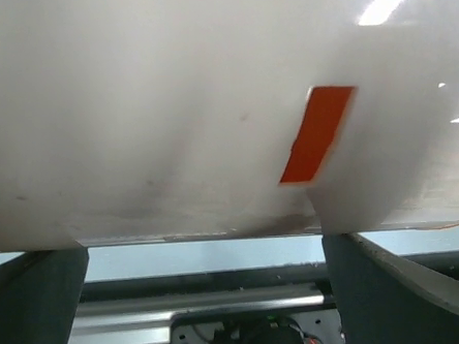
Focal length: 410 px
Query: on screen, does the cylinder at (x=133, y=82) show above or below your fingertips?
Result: Above
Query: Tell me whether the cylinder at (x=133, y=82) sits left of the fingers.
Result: Yes
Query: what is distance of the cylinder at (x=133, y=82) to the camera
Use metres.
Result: 0.064
